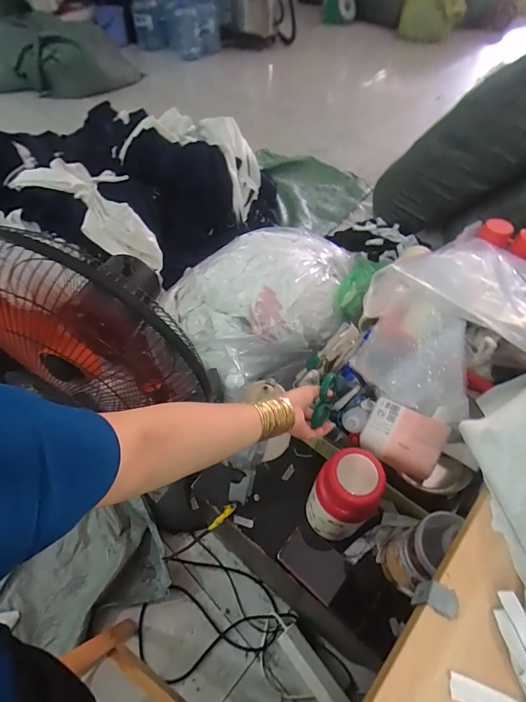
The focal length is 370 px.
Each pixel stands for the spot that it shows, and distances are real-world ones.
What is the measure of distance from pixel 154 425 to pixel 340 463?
0.312m

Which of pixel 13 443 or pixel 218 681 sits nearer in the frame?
pixel 13 443

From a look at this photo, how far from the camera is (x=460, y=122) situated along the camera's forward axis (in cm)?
135.4

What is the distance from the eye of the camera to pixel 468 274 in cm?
62.3

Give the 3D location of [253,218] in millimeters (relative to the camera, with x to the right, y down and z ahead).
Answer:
(-45, -633, 1796)

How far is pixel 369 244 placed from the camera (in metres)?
1.514

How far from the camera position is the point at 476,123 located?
1316mm

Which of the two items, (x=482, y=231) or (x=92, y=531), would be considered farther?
(x=92, y=531)

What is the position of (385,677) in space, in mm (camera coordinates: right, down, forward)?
(95, 251, 289)

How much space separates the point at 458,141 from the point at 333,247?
2.015ft

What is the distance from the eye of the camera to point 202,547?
3.428 feet

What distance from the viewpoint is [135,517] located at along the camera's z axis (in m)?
1.092

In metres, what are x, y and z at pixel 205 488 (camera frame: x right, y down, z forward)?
(-0.110, 0.263, 0.718)

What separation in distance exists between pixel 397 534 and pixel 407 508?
0.157 feet

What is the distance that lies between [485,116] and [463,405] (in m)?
1.187

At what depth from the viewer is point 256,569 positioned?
3.323 feet

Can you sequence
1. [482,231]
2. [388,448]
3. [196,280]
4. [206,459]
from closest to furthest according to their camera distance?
[206,459] → [388,448] → [482,231] → [196,280]

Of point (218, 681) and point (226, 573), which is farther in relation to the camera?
point (226, 573)

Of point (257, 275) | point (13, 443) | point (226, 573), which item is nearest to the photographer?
point (13, 443)

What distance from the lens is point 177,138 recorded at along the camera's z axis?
163.4cm

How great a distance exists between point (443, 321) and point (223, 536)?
81.3cm

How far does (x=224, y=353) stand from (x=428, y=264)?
729 mm

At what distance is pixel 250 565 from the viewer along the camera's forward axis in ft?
3.345
